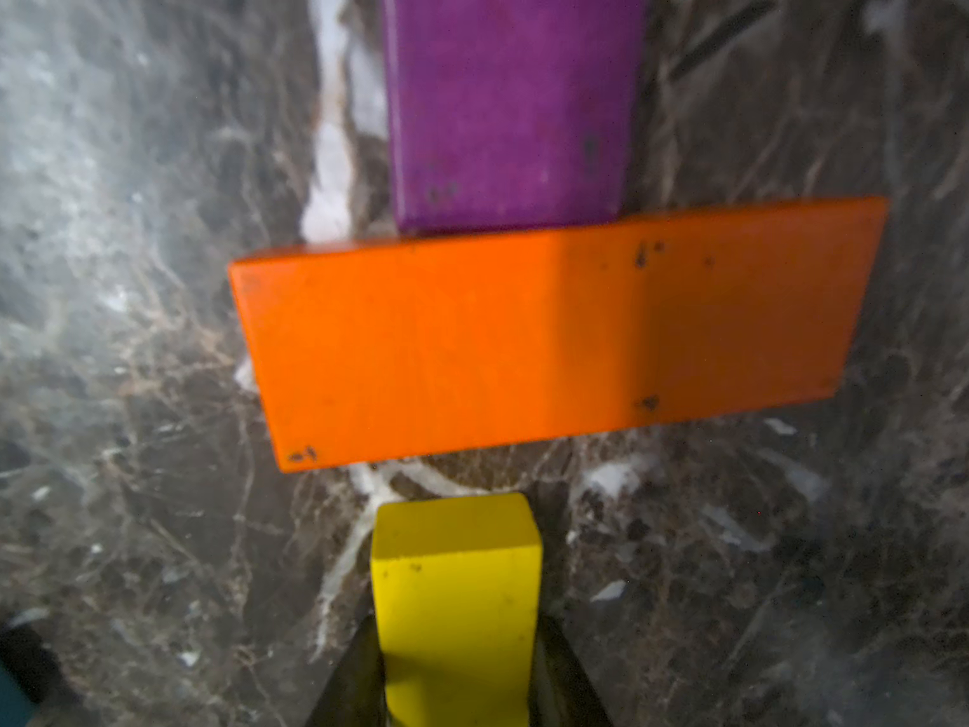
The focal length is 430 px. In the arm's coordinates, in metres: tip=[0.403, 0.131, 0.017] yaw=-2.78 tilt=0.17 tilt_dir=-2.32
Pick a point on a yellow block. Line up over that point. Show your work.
Yellow block: pixel (459, 549)
Going straight down, the gripper lands at: (453, 635)
Offset right in the picture ~ -0.001 m
Offset up in the picture ~ 0.031 m
Picture right, in the arm's axes = (cos(yaw), sin(yaw)) = (cos(-2.78), sin(-2.78)) = (-0.935, -0.354)
Picture up, in the arm's axes = (-sin(yaw), cos(yaw)) = (0.354, -0.935)
Move = offset right * picture right + offset up * picture up = -0.001 * (-0.935, -0.354) + 0.031 * (0.354, -0.935) = (0.012, -0.029) m
Target = tip + move = (0.403, 0.131) + (0.012, -0.029) = (0.415, 0.102) m
Length of the move = sqrt(0.012**2 + (-0.029)**2) = 0.031 m
Lined up before the move (within 0.02 m)? 0.031 >= 0.02, so no
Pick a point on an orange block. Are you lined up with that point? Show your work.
Orange block: pixel (433, 345)
Going straight down, the gripper lands at: (453, 635)
Offset right in the picture ~ -0.005 m
Offset up in the picture ~ 0.066 m
Picture right, in the arm's axes = (cos(yaw), sin(yaw)) = (cos(-2.78), sin(-2.78)) = (-0.935, -0.354)
Picture up, in the arm's axes = (-sin(yaw), cos(yaw)) = (0.354, -0.935)
Move = offset right * picture right + offset up * picture up = -0.005 * (-0.935, -0.354) + 0.066 * (0.354, -0.935) = (0.028, -0.060) m
Target = tip + move = (0.403, 0.131) + (0.028, -0.060) = (0.431, 0.071) m
Length of the move = sqrt(0.028**2 + (-0.060)**2) = 0.066 m
Lined up (within 0.02 m)? 0.066 >= 0.02, so no
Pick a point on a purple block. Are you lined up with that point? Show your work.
Purple block: pixel (509, 75)
Going straight down, the gripper lands at: (453, 635)
Offset right in the picture ~ 0.004 m
Offset up in the picture ~ 0.095 m
Picture right, in the arm's axes = (cos(yaw), sin(yaw)) = (cos(-2.78), sin(-2.78)) = (-0.935, -0.354)
Picture up, in the arm's axes = (-sin(yaw), cos(yaw)) = (0.354, -0.935)
Move = offset right * picture right + offset up * picture up = 0.004 * (-0.935, -0.354) + 0.095 * (0.354, -0.935) = (0.030, -0.090) m
Target = tip + move = (0.403, 0.131) + (0.030, -0.090) = (0.433, 0.041) m
Length of the move = sqrt(0.030**2 + (-0.090)**2) = 0.095 m
Lined up (within 0.02 m)? 0.095 >= 0.02, so no
